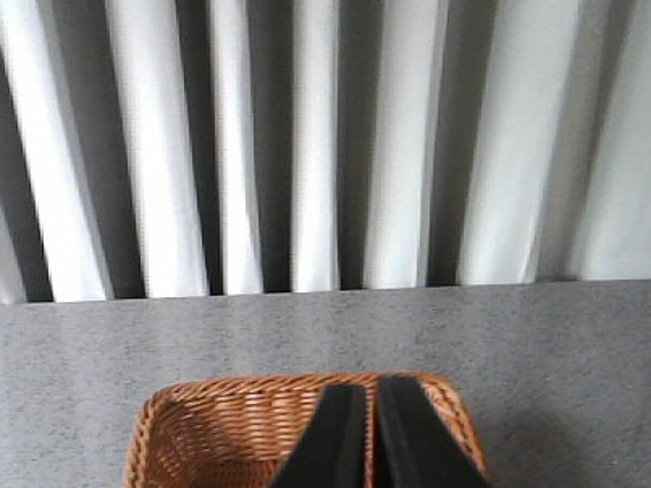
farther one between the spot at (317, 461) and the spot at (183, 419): The spot at (183, 419)
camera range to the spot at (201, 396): 614 mm
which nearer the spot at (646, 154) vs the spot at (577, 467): The spot at (577, 467)
